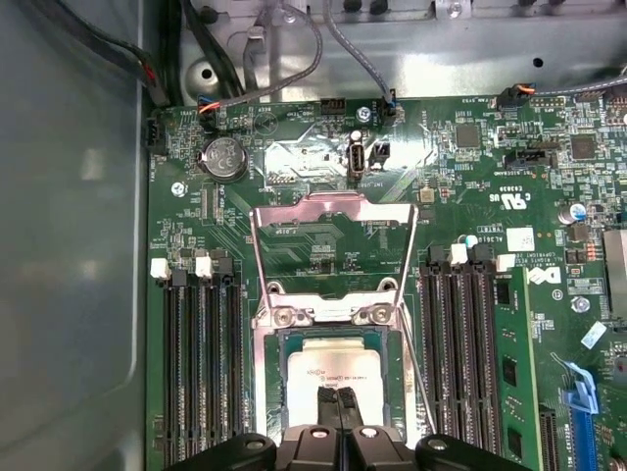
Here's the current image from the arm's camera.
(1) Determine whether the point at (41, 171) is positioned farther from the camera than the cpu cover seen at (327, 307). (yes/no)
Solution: no
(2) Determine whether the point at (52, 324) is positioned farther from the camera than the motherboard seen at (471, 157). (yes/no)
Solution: no
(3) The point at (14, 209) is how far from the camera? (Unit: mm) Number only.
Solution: 112
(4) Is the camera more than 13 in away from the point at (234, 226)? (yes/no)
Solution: no
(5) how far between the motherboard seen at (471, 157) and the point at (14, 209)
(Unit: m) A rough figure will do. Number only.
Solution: 0.19
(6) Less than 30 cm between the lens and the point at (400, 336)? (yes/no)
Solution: yes
